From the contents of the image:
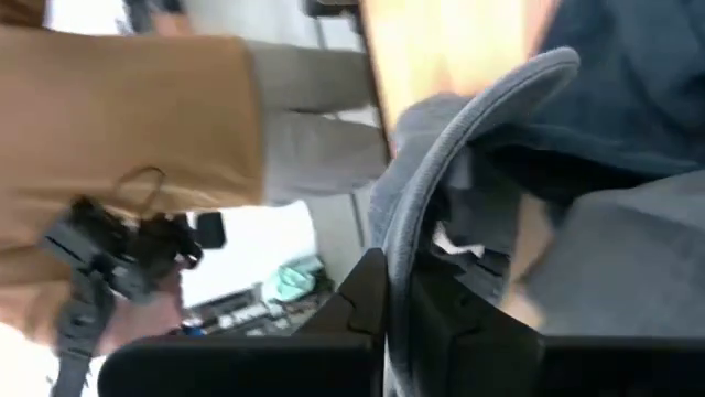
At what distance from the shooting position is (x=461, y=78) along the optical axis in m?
0.28

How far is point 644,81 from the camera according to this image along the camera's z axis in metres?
0.15

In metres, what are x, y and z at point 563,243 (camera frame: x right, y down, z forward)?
(0.094, 0.019, 0.158)

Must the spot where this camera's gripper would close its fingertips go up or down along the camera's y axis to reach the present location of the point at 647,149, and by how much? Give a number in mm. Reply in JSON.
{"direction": "up", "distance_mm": 41}

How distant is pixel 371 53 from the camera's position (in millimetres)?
367

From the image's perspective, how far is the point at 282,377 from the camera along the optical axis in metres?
0.04

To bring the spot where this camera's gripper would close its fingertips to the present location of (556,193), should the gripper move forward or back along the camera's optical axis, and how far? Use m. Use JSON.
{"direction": "forward", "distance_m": 0.068}

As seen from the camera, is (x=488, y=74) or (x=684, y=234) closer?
(x=684, y=234)

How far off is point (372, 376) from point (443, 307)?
1.36 inches

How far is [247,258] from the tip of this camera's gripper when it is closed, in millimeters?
2309

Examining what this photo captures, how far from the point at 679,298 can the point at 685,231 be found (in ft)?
0.08

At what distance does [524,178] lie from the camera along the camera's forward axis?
182 mm

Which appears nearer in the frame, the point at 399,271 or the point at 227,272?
the point at 399,271

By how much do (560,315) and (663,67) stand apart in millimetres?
111

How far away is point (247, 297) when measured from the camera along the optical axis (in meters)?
2.29

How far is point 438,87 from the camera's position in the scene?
298mm

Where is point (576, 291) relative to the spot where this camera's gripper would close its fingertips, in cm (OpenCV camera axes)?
(8.3, 2.0, 4.0)

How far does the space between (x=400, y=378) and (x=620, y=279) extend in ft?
0.35

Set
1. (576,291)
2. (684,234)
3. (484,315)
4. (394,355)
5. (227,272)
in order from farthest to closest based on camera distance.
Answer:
(227,272), (576,291), (684,234), (394,355), (484,315)

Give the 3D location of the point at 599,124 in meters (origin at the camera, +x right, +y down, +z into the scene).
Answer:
(0.121, -0.038, 0.173)

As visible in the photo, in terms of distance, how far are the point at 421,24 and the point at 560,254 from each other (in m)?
0.23

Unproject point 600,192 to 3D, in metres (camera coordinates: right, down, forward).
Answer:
(0.104, -0.004, 0.149)

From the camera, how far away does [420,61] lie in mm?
310

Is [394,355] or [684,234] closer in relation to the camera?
[394,355]

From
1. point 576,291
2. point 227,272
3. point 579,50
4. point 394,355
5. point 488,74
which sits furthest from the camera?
point 227,272

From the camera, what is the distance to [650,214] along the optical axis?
0.13m

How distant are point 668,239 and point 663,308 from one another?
24 millimetres
